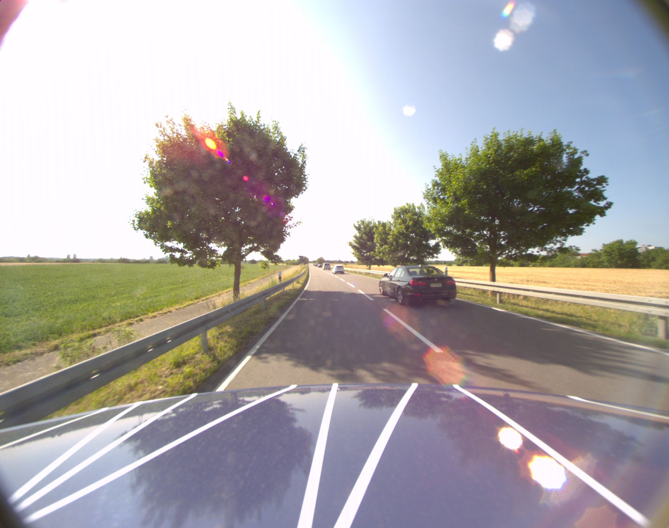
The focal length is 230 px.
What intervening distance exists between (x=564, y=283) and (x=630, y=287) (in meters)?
5.05

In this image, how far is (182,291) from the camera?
22971 mm

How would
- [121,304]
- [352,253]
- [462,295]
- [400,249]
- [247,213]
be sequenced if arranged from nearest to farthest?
[462,295] → [247,213] → [121,304] → [400,249] → [352,253]

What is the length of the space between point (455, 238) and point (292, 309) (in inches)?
362

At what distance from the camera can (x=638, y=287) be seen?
24664mm

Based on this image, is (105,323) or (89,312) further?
(89,312)

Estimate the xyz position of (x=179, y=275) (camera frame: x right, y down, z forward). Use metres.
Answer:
(-25.85, 1.54, 38.84)

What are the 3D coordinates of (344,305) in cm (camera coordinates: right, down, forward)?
(37, 158, 949)

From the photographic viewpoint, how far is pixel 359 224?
131ft

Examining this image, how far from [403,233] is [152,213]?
2121 cm

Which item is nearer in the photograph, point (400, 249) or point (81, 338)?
point (81, 338)

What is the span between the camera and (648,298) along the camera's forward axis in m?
19.6

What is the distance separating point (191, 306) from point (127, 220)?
7545 millimetres

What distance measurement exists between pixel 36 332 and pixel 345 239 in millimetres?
33454

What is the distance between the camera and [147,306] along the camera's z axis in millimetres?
15398

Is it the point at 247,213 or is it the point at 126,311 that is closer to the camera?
the point at 247,213

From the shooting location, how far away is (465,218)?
10930 millimetres

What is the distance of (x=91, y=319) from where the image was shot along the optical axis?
11.7m

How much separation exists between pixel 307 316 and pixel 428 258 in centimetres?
2262

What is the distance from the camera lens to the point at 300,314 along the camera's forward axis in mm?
8209

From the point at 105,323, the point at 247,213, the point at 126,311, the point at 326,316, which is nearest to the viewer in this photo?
the point at 326,316

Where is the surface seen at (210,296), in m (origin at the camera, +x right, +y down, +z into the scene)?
(-10.80, 2.63, 20.35)

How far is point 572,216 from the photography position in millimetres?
9691
